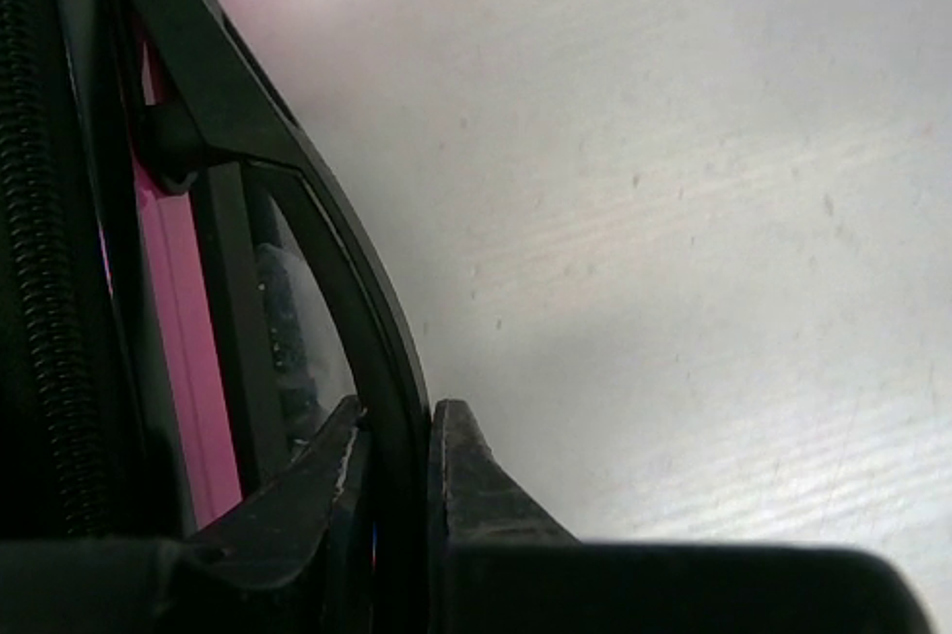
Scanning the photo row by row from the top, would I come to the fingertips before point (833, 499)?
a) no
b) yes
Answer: b
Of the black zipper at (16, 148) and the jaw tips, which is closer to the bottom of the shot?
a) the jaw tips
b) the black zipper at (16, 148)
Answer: a
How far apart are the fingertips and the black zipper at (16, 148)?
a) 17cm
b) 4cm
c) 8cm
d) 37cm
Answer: c
